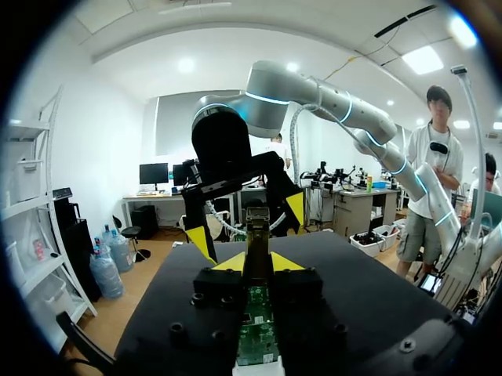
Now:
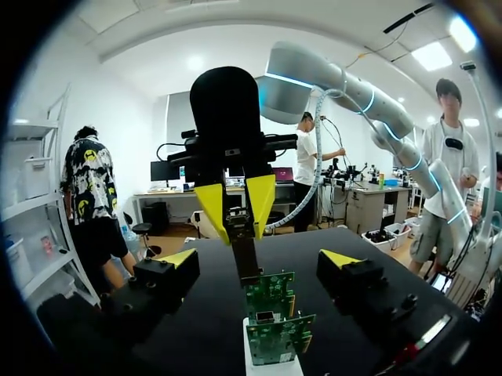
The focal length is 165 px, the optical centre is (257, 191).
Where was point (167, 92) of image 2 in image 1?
[157, 94]
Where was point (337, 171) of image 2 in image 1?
[325, 175]
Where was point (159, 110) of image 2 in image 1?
[149, 113]
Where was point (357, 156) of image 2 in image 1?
[345, 159]
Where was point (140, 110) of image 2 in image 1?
[129, 112]
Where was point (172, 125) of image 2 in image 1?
[161, 128]
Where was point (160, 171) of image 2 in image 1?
[149, 174]
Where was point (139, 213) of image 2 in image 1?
[128, 216]
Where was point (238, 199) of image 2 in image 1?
[226, 202]
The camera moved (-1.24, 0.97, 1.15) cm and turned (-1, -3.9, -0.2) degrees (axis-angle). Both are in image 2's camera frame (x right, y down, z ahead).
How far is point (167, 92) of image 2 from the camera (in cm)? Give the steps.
Same point in image 1: (157, 94)
Lens distortion: too large to triangulate
Estimated depth ≈ 241.3 cm
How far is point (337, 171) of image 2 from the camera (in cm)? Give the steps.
Same point in image 1: (325, 175)
Lens distortion: too large to triangulate
Estimated depth ≈ 201.9 cm
